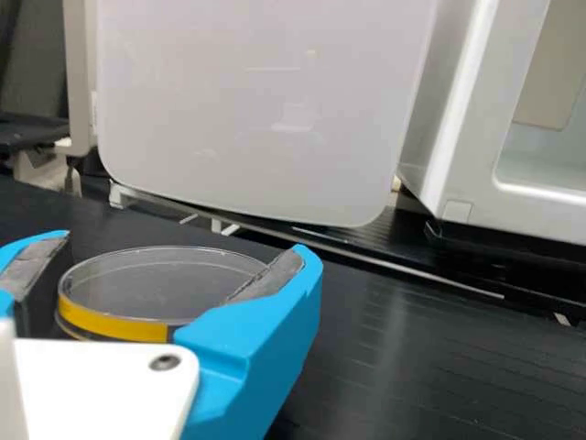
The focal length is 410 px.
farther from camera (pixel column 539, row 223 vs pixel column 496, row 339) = pixel column 539, row 223
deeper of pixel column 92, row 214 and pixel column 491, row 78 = pixel column 92, row 214
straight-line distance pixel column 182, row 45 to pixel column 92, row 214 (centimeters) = 16.0
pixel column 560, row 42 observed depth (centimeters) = 50.5
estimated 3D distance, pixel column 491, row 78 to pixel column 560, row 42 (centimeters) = 30.7
